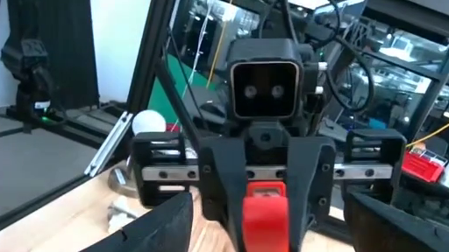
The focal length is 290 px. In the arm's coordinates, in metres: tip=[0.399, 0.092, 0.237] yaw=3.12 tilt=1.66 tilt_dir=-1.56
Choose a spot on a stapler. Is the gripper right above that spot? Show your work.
Stapler: at (266, 226)
Going straight down, the gripper lands at: (268, 217)
Offset right in the picture ~ 0.001 m
Offset up in the picture ~ 0.000 m
Picture right, in the arm's axes = (cos(yaw), sin(yaw)) = (cos(3.12), sin(3.12)) = (-1.000, 0.022)
Picture up, in the arm's axes = (-sin(yaw), cos(yaw)) = (-0.022, -1.000)
Move = offset right * picture right + offset up * picture up = 0.001 * (-1.000, 0.022) + 0.000 * (-0.022, -1.000) = (-0.001, 0.000) m
Goal = tip + move = (0.399, 0.092) + (-0.001, 0.000) = (0.398, 0.092) m
Distance to move = sqrt((-0.001)**2 + 0.000**2) = 0.001 m
Lined up (within 0.02 m)? 0.001 < 0.02, so yes
